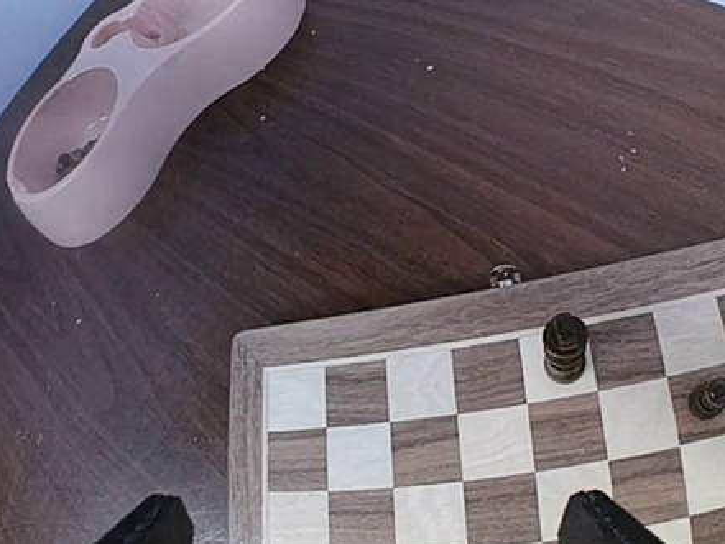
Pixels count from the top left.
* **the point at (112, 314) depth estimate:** 36.1 centimeters
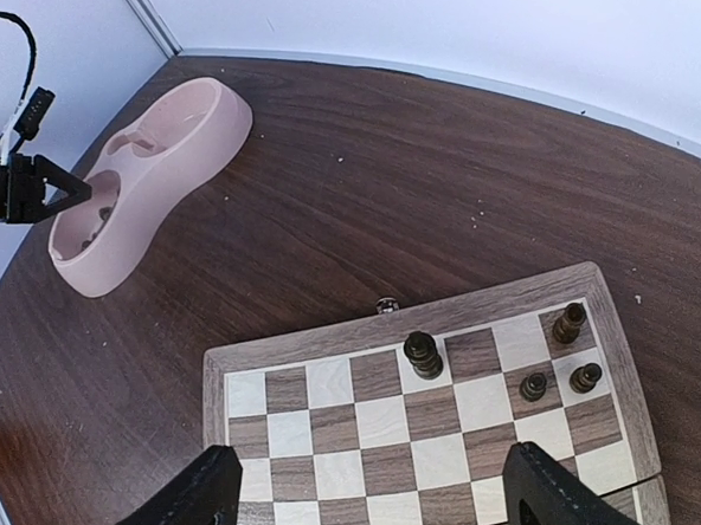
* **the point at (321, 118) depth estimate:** 40.7 centimeters
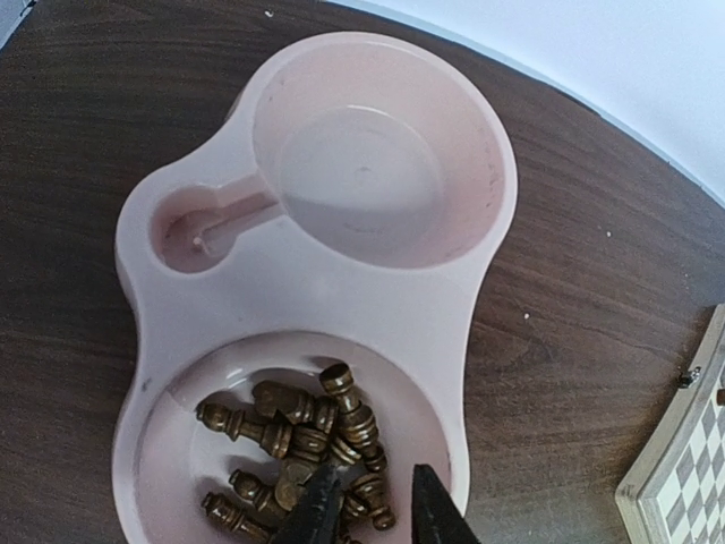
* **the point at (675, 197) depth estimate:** 33.3 centimeters
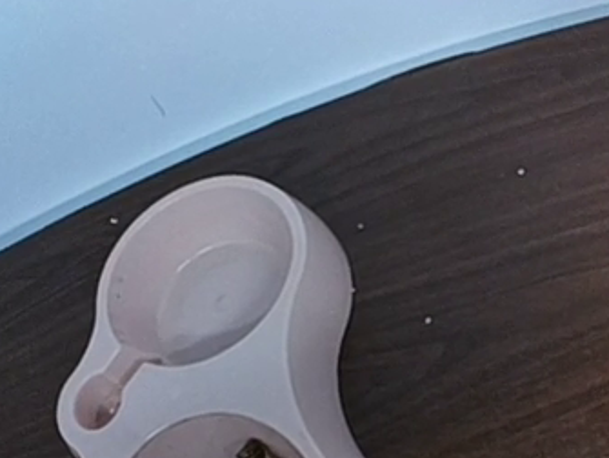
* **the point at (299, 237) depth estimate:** 34.0 centimeters
